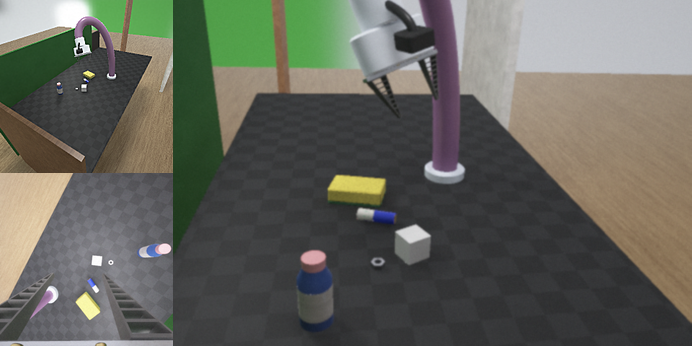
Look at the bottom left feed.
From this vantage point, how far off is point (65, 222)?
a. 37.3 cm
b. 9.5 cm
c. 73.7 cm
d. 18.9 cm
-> a
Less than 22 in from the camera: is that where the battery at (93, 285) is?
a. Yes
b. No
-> a
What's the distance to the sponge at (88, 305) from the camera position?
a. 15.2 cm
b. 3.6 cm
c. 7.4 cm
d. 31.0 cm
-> d
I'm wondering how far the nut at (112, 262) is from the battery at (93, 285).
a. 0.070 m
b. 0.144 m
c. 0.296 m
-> b
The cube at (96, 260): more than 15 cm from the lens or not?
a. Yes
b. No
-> a
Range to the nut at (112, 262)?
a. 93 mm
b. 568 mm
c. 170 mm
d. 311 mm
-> d
